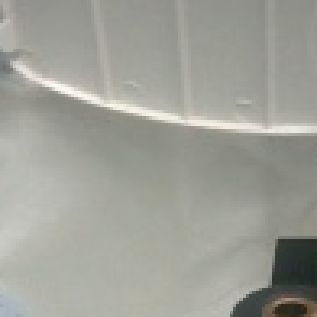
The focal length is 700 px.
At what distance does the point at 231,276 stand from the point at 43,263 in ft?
0.28

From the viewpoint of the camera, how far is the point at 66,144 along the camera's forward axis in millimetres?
318

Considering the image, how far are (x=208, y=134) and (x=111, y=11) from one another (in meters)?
0.06

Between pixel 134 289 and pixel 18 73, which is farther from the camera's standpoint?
pixel 134 289

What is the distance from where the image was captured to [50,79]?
0.951ft

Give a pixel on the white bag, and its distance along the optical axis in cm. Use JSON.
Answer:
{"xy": [43, 221], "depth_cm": 32.7}

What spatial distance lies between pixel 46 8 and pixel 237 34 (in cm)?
7.3

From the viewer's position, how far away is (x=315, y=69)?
0.23m

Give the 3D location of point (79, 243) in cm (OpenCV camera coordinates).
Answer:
(-3.4, 3.9, 33.6)

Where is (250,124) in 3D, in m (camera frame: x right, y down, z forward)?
(0.034, -0.012, 0.258)

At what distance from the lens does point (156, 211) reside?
33.3 centimetres

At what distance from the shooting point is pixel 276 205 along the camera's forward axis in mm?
305

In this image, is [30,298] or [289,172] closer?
[289,172]

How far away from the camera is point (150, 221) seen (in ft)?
1.10

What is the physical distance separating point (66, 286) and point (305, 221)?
0.373 feet

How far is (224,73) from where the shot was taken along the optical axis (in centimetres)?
25.2

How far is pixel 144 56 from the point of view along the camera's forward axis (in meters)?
0.26

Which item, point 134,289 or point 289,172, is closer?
point 289,172
